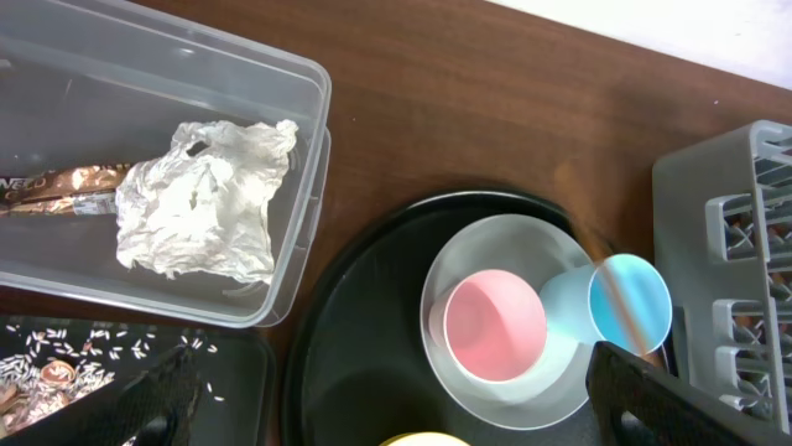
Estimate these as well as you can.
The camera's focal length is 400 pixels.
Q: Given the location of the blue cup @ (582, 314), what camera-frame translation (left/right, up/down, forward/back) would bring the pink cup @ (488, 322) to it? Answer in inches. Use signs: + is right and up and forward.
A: [+3.0, +0.1, +0.6]
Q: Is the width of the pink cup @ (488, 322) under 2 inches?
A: no
